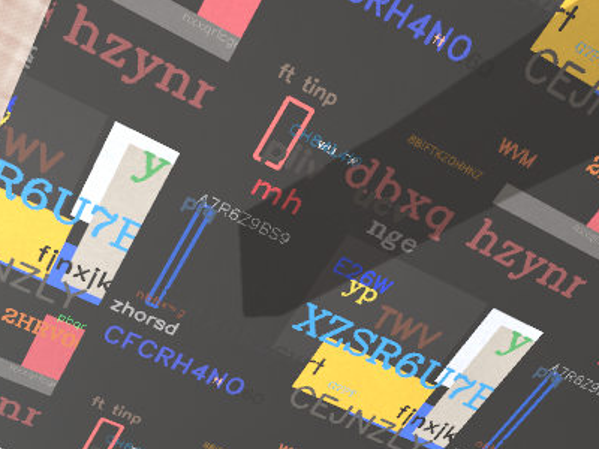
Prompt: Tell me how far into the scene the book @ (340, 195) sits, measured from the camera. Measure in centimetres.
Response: 12.0

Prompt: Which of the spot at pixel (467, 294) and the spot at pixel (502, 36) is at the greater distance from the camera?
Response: spot at pixel (467, 294)

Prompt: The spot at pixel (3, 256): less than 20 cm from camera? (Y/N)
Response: Y

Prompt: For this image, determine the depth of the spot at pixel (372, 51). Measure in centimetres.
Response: 10.9

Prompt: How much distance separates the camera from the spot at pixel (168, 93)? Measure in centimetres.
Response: 11.0

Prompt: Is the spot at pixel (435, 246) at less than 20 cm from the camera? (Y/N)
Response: Y

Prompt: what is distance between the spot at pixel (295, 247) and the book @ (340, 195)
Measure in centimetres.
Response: 1.3

